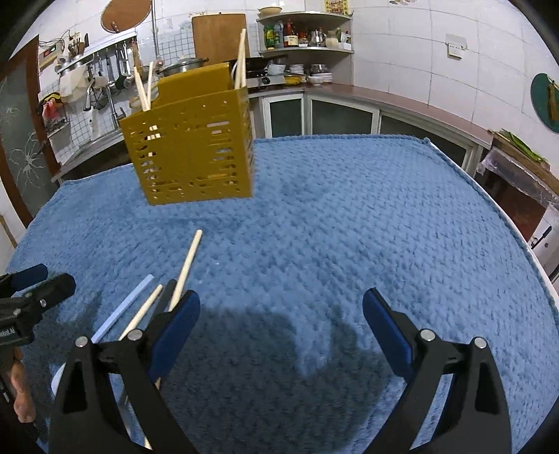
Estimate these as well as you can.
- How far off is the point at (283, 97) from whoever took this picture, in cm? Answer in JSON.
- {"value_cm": 111.9}
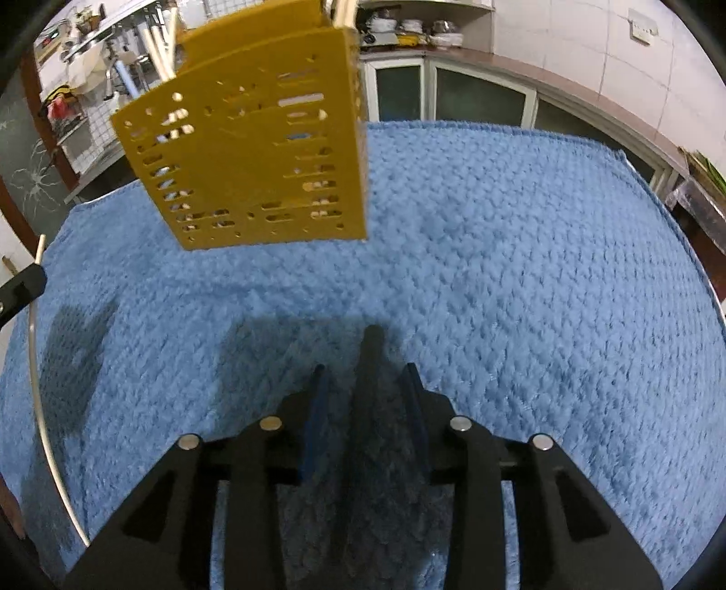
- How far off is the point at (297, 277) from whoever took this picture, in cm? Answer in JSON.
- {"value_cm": 16.5}
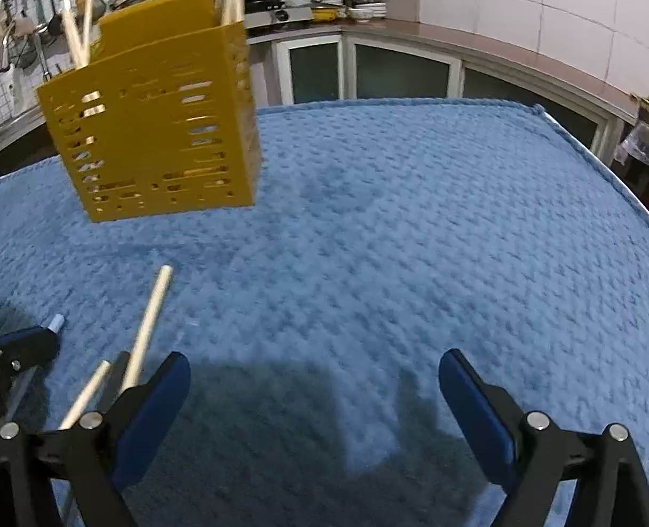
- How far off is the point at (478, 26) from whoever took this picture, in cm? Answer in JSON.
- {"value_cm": 110.7}
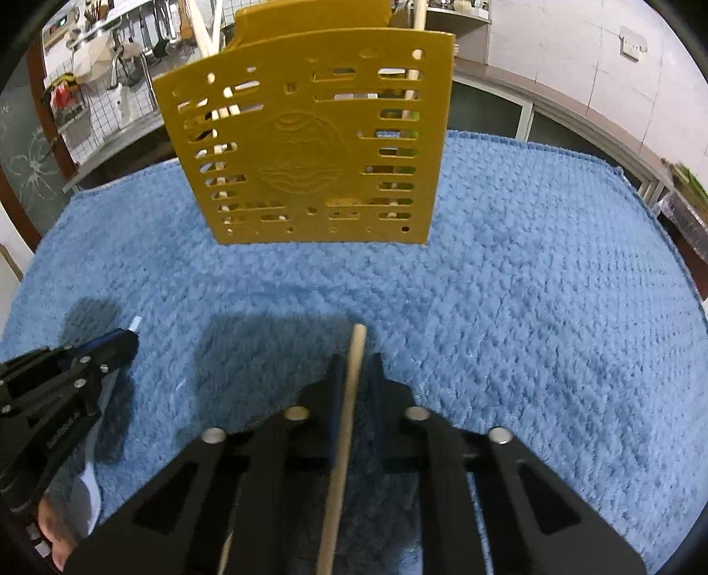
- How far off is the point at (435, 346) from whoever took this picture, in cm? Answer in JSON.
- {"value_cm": 13.2}
